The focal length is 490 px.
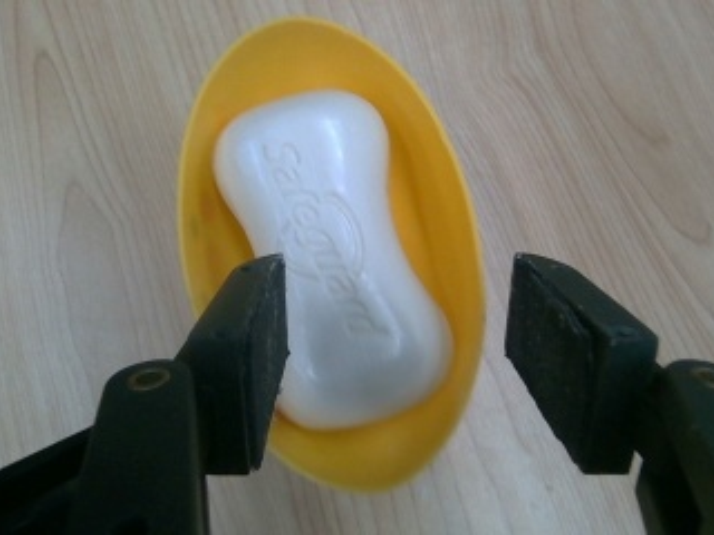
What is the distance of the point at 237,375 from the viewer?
70 mm

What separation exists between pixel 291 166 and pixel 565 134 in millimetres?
122

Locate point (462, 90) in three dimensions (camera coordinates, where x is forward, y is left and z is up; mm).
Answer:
(199, -44, 73)

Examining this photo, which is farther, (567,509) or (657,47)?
(657,47)

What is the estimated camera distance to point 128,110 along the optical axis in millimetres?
197

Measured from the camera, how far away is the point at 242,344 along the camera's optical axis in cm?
7.0

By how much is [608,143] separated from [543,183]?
0.033m

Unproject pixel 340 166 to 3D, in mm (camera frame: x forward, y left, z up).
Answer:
(132, 5, 28)

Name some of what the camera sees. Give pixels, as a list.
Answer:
- yellow dish (454, 239)
- white soap (335, 253)

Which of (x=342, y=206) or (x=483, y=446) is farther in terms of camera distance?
(x=483, y=446)

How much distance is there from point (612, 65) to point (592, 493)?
0.168 metres

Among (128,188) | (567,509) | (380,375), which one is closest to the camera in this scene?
(380,375)

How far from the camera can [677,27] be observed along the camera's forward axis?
205 mm

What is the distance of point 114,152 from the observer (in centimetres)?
19.3

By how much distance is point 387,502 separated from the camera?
0.536 feet

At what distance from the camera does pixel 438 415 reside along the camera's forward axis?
0.123m

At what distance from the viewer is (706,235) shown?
184 millimetres

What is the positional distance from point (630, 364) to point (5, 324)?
20.3cm
